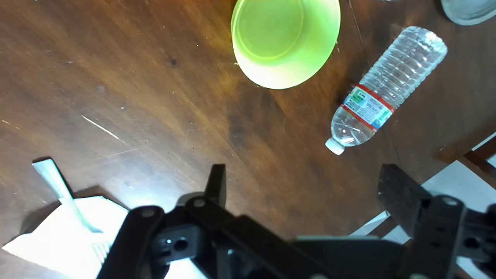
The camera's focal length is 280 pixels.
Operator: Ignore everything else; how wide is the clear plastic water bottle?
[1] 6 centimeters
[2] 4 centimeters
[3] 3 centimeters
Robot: [1]
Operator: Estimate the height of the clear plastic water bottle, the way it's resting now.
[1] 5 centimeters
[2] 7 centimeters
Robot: [2]
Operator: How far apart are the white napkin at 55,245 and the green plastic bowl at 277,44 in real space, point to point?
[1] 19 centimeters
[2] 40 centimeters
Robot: [2]
